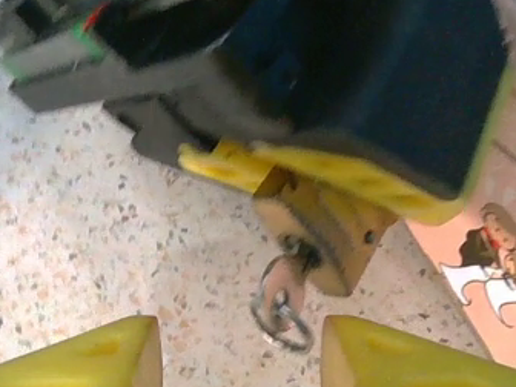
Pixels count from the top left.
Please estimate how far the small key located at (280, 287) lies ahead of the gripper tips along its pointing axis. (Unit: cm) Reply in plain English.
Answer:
Close to 2.6 cm.
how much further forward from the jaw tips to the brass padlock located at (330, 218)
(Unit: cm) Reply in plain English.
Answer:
3.0 cm.
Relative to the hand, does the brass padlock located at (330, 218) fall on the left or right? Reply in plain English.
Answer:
For the brass padlock located at (330, 218), it's right.
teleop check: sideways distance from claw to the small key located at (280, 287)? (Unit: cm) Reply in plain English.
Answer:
About 0.8 cm right, I think.
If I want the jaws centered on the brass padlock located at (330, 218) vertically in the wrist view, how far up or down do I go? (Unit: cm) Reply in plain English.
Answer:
I'd say 0.3 cm up.
